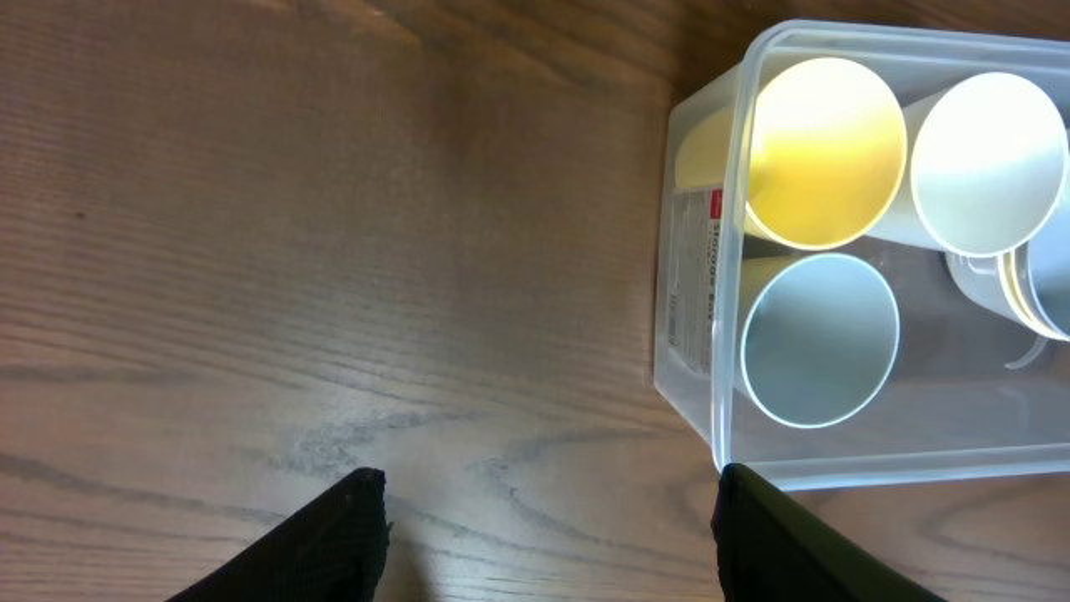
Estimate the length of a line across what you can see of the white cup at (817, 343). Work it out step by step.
True span ≈ 7.7 cm
Endpoints: (817, 255), (817, 427)
Span in pixels = 427 - 255 = 172 px
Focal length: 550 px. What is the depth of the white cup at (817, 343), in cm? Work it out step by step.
Distance = focal length * true span / span in pixels = 550 * 7.7 / 172 = 24.6 cm
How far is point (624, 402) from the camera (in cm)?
31.6
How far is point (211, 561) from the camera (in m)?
0.283
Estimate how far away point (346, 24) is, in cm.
25.7
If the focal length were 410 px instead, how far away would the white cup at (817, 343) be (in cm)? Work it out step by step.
Distance = focal length * true span / span in pixels = 410 * 7.7 / 172 = 18.4 cm
